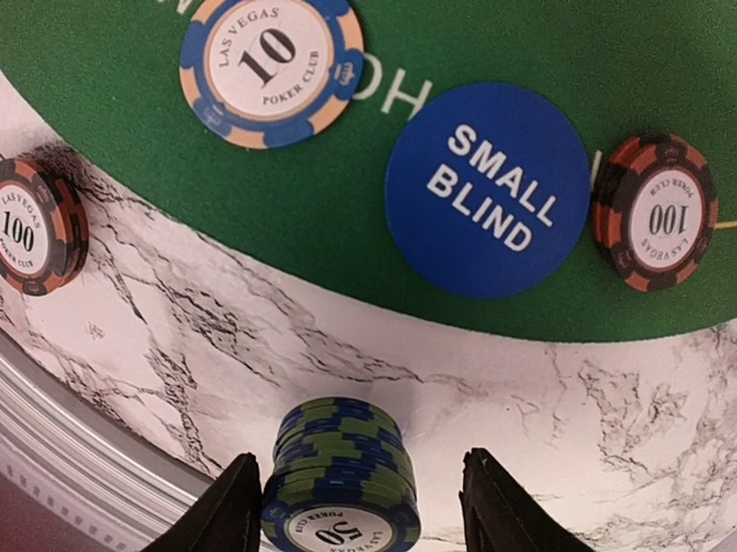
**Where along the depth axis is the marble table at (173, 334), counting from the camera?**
I'd say 10.5 centimetres.

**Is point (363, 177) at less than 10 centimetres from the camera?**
Yep.

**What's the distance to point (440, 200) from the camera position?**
Roughly 8.2 centimetres from the viewpoint.

